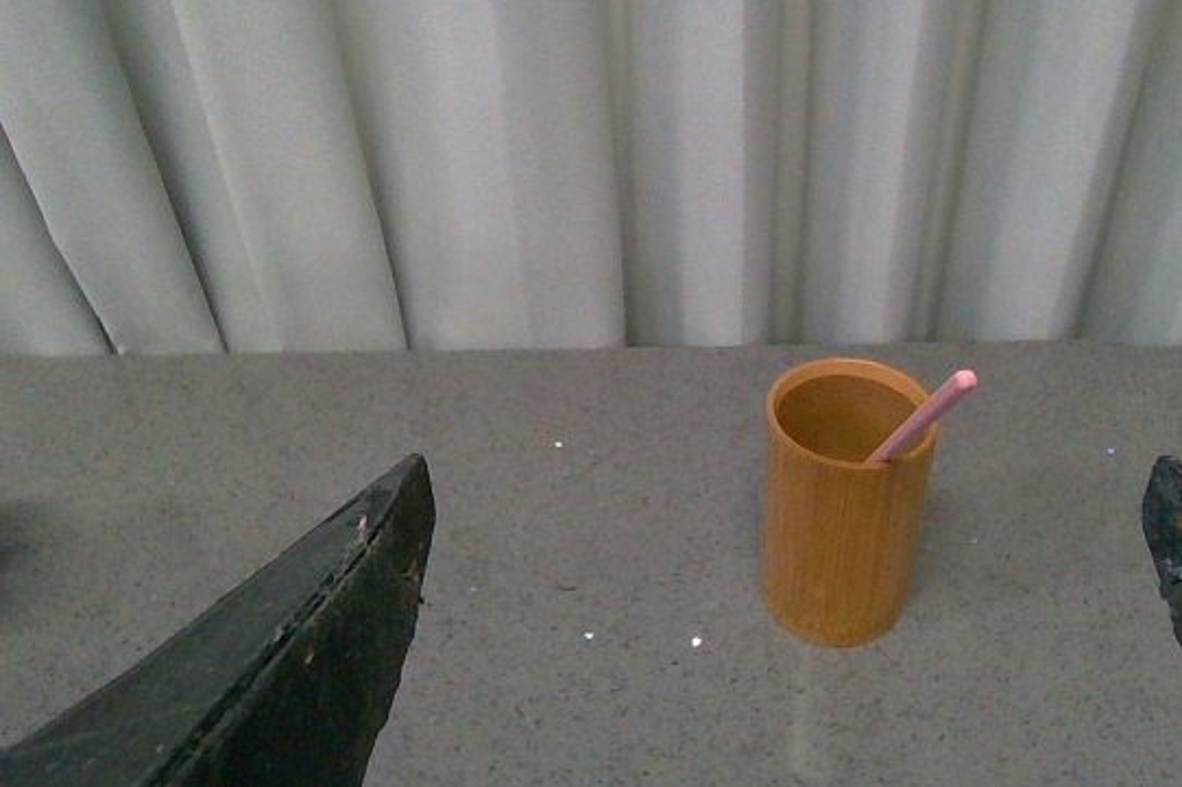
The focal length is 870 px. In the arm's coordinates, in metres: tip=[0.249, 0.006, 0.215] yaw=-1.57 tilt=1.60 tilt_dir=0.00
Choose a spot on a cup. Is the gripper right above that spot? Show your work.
Cup: at (840, 513)
Going straight down, the gripper lands: below the picture
Error right in the picture: about 0.050 m
Error up in the picture: about 0.222 m
Picture right, in the arm's axes = (cos(yaw), sin(yaw)) = (cos(-1.57), sin(-1.57)) = (0.001, -1.000)
Picture up, in the arm's axes = (-sin(yaw), cos(yaw)) = (1.000, 0.001)
Move = error right * picture right + error up * picture up = 0.050 * (0.001, -1.000) + 0.222 * (1.000, 0.001) = (0.222, -0.050) m
New position = tip + move = (0.249, 0.006) + (0.222, -0.050) = (0.471, -0.044) m
Length of the move = sqrt(0.222^2 + (-0.050)^2) = 0.228 m
Lined up (within 0.02 m)? 0.228 >= 0.02, so no
